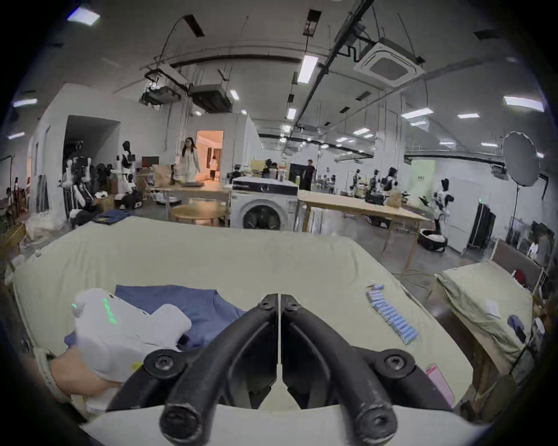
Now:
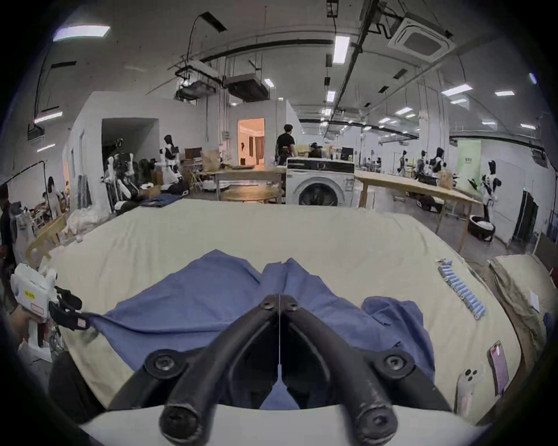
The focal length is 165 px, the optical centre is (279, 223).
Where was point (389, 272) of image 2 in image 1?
[310, 299]
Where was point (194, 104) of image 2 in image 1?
[158, 110]
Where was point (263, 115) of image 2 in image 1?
[223, 128]
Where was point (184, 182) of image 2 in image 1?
[138, 192]
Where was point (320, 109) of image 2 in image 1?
[280, 125]
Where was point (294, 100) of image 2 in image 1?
[256, 115]
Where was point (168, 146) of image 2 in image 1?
[125, 153]
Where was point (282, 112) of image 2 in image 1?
[241, 126]
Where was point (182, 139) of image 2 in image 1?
[141, 146]
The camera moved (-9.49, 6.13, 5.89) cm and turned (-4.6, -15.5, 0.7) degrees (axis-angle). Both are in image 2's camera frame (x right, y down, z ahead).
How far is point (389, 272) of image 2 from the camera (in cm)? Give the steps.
Same point in image 1: (310, 299)
Lens distortion: too large to triangulate
Estimated depth ≈ 41.0 cm
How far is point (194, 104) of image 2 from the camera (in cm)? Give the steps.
Same point in image 1: (158, 110)
Lens distortion: too large to triangulate
Estimated depth ≈ 455.4 cm
